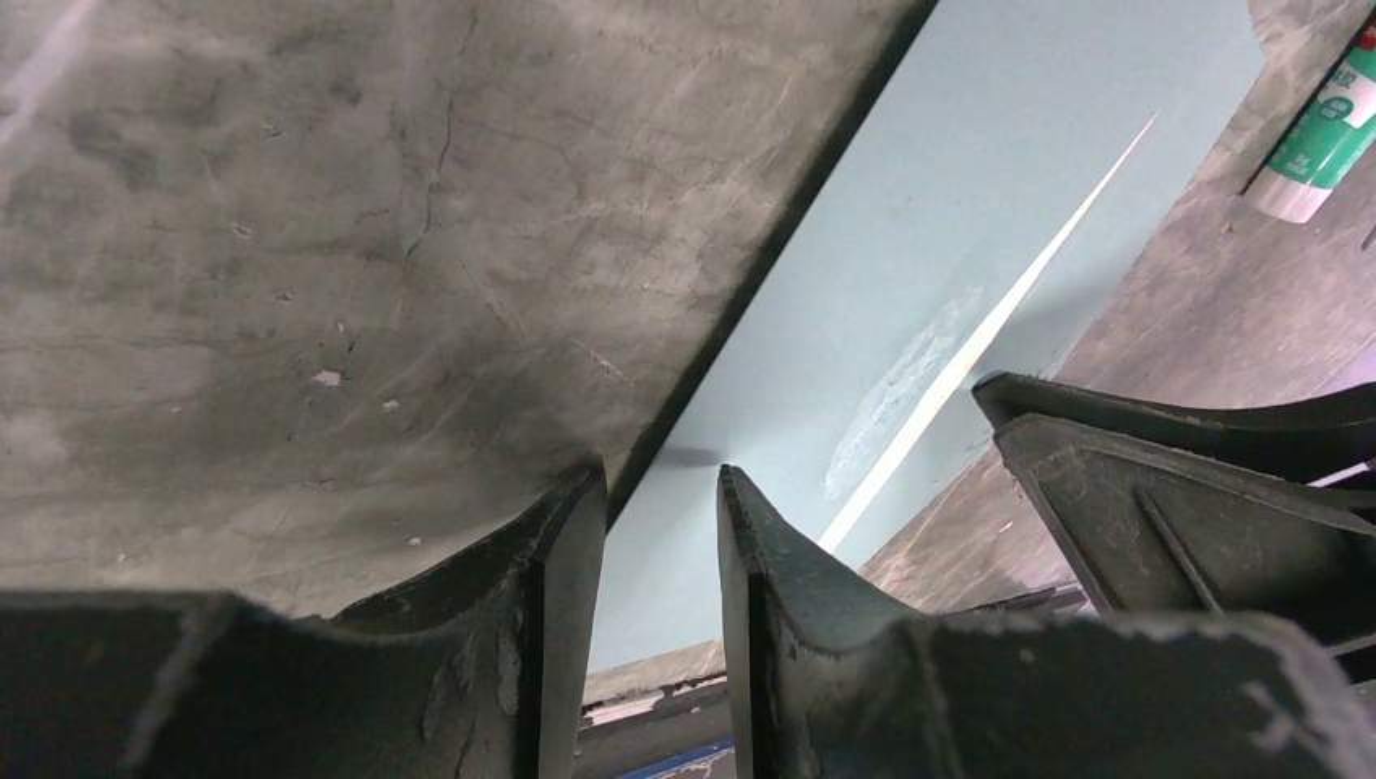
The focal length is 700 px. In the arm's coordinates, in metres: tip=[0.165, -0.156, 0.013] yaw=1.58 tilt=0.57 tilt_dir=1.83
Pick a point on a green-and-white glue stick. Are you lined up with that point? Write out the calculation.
Green-and-white glue stick: at (1331, 137)
Going straight down, the gripper lands at: (639, 452)
Gap right in the image: about 0.230 m
Gap up in the image: about 0.029 m
Image right, in the arm's axes = (cos(yaw), sin(yaw)) = (cos(1.58), sin(1.58)) = (-0.009, 1.000)
Image up, in the arm's axes = (-sin(yaw), cos(yaw)) = (-1.000, -0.009)
Move = gap right * image right + gap up * image up = 0.230 * (-0.009, 1.000) + 0.029 * (-1.000, -0.009) = (-0.031, 0.230) m
New position = tip + move = (0.165, -0.156) + (-0.031, 0.230) = (0.134, 0.074) m
Length of the move = sqrt((-0.031)^2 + 0.230^2) = 0.232 m
Lined up (within 0.02 m)? 0.232 >= 0.02, so no
